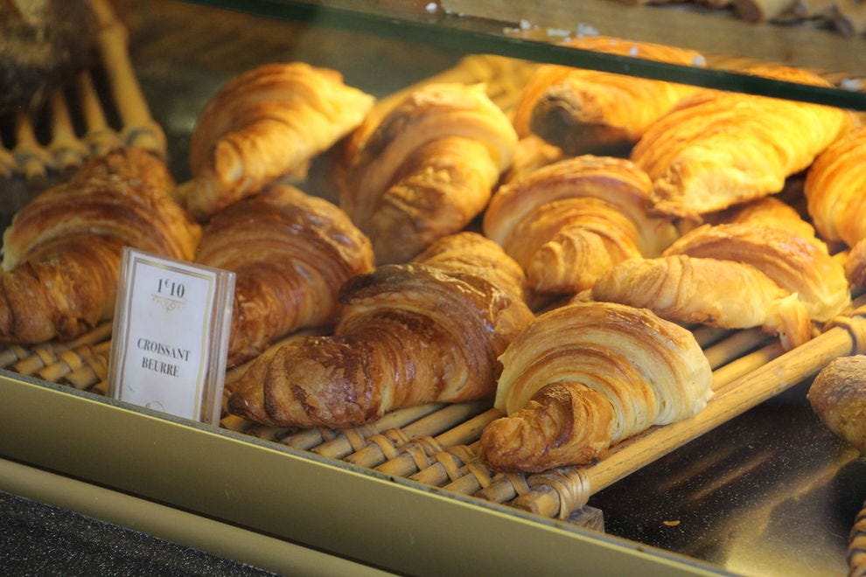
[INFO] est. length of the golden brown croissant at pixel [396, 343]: 13.8 centimetres
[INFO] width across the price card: 5.2 centimetres
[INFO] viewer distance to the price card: 73.3 centimetres
